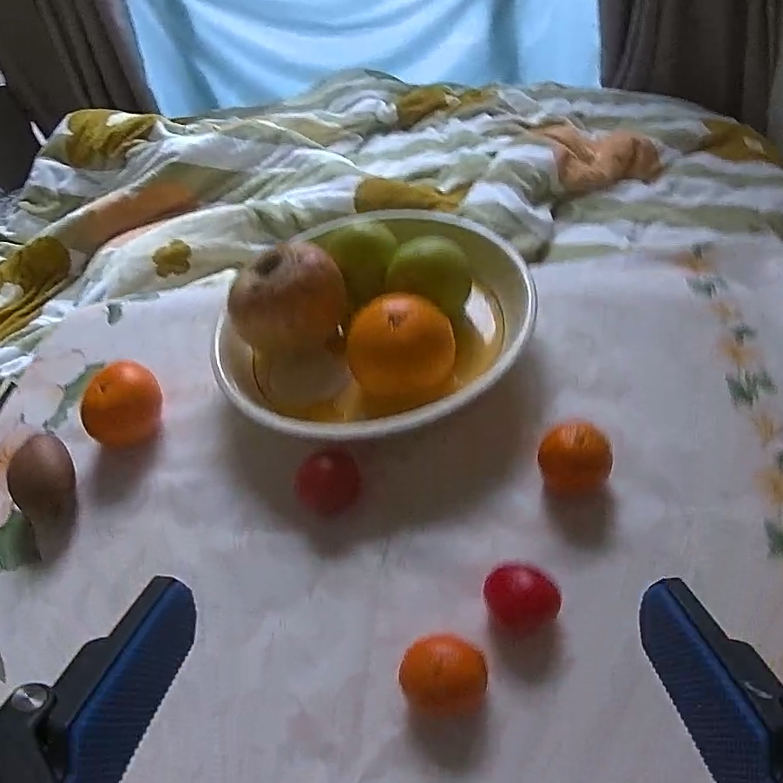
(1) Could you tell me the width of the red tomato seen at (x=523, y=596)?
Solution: 3.0 cm
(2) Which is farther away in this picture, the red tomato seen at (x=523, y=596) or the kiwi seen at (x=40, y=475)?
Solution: the kiwi
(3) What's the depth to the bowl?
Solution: 32.7 cm
